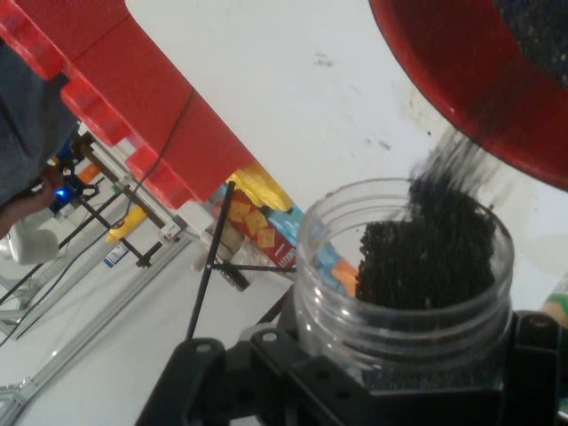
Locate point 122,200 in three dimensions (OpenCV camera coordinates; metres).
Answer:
(-0.840, -0.058, 2.748)

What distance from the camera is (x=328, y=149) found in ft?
1.615

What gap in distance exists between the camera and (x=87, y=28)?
819mm

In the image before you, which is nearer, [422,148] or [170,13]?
[422,148]

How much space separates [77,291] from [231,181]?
7.421 feet

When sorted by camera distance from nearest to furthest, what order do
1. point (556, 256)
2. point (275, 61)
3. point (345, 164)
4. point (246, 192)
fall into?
point (556, 256) → point (275, 61) → point (345, 164) → point (246, 192)

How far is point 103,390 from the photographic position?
7.114 ft

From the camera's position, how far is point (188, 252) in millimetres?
2517

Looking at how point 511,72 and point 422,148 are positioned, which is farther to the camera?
point 422,148

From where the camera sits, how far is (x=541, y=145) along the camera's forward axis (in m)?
0.208

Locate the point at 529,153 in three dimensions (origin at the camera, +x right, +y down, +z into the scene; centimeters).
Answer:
(9.4, -2.3, 21.0)

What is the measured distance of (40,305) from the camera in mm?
3146

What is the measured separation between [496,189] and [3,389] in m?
2.759

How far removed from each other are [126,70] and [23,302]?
9.477ft

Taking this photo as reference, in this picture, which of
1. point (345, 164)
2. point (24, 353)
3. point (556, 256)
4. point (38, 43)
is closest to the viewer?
point (556, 256)

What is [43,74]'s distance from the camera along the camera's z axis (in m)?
0.864

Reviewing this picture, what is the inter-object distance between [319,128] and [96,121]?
504mm

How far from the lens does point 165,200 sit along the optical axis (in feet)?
2.980

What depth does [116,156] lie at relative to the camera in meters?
1.969

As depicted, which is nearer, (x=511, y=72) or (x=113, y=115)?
(x=511, y=72)

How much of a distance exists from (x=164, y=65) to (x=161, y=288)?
1742 mm

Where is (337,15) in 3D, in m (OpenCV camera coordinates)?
(0.031, -0.120, 0.331)

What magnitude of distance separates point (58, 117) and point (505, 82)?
0.999 m
